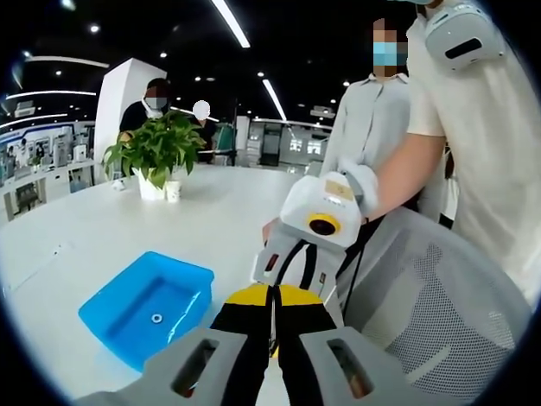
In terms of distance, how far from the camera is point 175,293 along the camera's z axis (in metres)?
0.219

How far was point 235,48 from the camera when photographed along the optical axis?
2301 millimetres

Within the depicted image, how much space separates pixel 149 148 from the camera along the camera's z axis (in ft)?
1.552

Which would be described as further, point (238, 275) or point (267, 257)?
point (238, 275)

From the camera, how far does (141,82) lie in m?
1.976

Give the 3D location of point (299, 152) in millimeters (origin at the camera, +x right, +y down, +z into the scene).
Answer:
(750, -1313, 4586)

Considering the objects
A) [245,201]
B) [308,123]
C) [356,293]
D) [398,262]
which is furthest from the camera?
[308,123]

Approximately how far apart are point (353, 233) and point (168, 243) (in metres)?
0.362

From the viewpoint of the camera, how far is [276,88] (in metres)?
3.768

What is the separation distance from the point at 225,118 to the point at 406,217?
188.0 cm

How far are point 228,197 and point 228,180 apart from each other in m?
0.378

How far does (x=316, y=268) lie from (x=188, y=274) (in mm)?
170

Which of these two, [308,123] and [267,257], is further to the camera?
[308,123]

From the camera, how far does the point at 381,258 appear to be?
29.0 centimetres

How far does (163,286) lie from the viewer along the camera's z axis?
0.740 feet

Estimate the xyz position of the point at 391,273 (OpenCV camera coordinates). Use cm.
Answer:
(20.9, 12.2, 25.0)

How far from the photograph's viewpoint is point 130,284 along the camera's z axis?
17.5 cm
